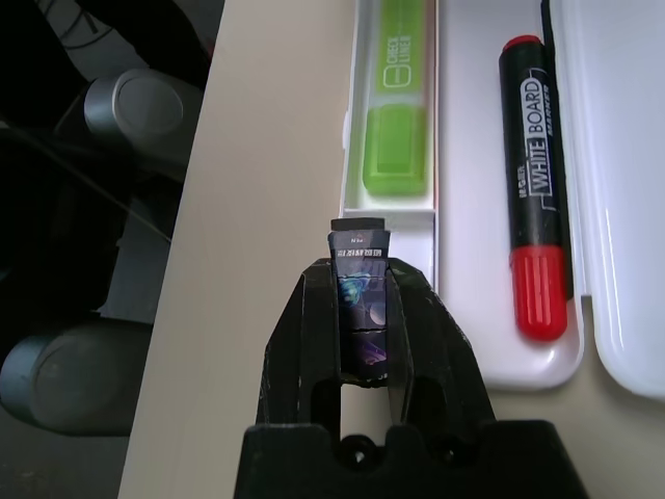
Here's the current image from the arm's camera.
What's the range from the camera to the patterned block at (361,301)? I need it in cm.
Estimated at 10.5 centimetres.
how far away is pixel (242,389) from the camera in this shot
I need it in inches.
Pixel (242,389) sits about 6.6 inches away.
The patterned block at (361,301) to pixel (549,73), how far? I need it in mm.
My estimate is 134 millimetres.
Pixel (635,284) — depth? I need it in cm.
13.1 centimetres from the camera.
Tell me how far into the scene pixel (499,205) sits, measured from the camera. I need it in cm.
Roughly 16.4 centimetres.
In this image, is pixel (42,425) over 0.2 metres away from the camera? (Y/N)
Y.
